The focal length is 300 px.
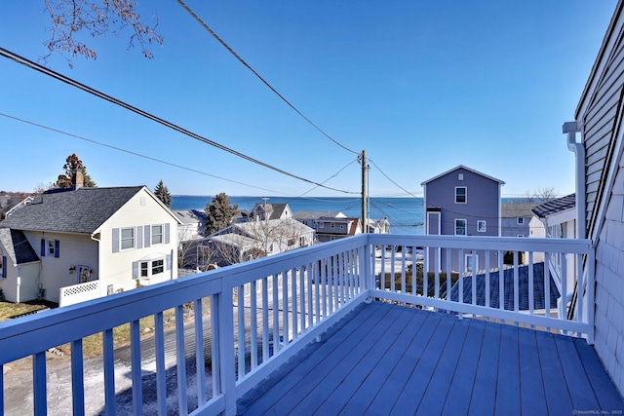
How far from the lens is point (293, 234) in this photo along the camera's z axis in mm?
14227

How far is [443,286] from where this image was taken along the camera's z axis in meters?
10.7

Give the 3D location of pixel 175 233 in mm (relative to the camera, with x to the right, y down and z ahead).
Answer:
(-1802, 336, 4035)

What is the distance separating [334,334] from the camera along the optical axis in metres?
2.69

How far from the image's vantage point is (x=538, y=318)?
2.69 metres

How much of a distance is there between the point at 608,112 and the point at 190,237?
620 centimetres

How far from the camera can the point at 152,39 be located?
8.14 ft

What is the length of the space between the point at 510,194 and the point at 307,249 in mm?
14977

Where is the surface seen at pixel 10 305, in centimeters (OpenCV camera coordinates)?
(-237, 77, 240)

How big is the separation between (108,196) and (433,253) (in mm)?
13306

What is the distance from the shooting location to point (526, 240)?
2.69 metres

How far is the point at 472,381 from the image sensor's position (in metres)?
1.98

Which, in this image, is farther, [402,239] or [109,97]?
[402,239]

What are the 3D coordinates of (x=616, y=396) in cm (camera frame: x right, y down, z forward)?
(179, 110, 179)

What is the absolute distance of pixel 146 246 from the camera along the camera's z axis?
11.3 feet

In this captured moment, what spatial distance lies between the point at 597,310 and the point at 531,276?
50 centimetres

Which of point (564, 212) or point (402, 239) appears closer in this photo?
point (402, 239)

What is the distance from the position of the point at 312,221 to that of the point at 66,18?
788 inches

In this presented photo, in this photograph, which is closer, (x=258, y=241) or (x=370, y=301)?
(x=370, y=301)

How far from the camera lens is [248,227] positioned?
12641 millimetres

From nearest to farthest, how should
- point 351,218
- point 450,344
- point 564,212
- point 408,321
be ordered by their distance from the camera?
1. point 450,344
2. point 408,321
3. point 564,212
4. point 351,218

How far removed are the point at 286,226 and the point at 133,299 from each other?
43.5ft

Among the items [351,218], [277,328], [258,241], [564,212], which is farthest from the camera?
[351,218]
